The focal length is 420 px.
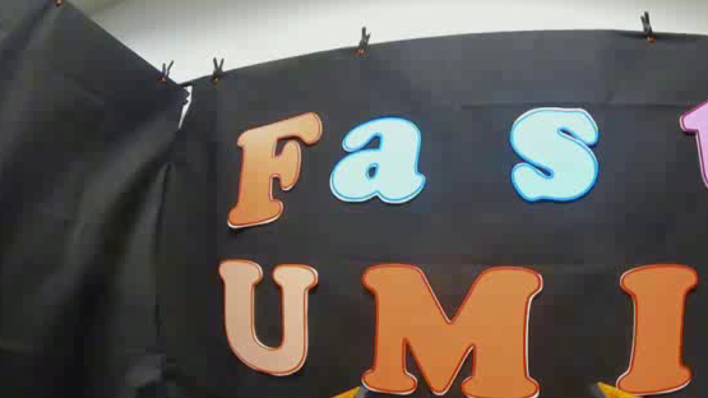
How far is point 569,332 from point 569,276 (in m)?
0.128

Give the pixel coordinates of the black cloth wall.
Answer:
(38, 254)

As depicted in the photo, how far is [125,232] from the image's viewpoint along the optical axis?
1.109 metres

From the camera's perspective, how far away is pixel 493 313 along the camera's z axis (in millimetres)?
743

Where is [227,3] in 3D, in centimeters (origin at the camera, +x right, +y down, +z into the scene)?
(-76.9, -118.0, 197.6)

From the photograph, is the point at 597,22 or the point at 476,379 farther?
the point at 597,22

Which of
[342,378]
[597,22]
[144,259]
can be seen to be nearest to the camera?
[342,378]

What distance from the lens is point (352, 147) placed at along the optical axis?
103.3 centimetres

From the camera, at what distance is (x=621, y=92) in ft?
2.679

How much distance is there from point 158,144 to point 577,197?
1250 millimetres

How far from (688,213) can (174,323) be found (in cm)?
131.0

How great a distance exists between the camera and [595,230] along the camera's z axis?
0.725 metres

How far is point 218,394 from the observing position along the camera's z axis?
97.3 cm

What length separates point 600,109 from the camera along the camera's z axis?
0.819 meters

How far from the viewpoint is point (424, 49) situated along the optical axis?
109.3 cm

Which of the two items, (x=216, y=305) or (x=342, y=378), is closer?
(x=342, y=378)

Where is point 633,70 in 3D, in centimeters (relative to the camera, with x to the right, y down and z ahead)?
(66.6, -38.9, 83.0)

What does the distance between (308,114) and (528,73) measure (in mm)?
601
